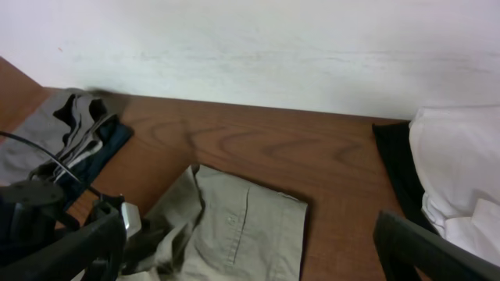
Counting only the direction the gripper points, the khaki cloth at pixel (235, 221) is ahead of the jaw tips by 282 mm.
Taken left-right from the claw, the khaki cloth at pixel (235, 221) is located 24 mm to the left.
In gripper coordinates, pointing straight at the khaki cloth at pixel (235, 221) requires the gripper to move down.
